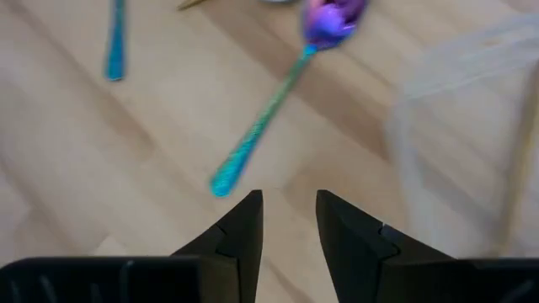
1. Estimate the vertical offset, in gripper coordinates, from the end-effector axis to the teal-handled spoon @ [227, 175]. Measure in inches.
Down 1.7 in.
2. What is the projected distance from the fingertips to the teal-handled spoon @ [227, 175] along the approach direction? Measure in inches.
4.4 in.
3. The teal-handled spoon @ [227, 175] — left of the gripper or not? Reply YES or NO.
YES.
